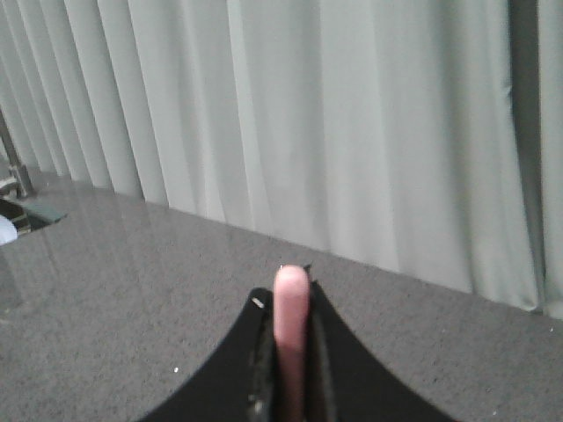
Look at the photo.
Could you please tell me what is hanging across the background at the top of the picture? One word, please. Curtain
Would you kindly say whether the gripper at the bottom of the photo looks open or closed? The gripper appears to be closed around a pink object.
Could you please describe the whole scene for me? A dark gripper at the bottom centre holds an upright, rounded pink object above a speckled dark grey surface. Pale grey curtains hang behind the surface. Part of some other equipment or objects can be seen at the left edge.
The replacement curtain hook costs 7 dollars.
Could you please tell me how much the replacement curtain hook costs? 7 dollars
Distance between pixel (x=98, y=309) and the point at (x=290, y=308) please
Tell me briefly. Approximately 69.4 cm.
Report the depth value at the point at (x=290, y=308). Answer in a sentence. The point at (x=290, y=308) sits about 9.4 cm away.
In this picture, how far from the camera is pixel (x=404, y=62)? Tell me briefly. 57.3 cm from the camera.
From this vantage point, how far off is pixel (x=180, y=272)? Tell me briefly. Close to 78.4 cm.
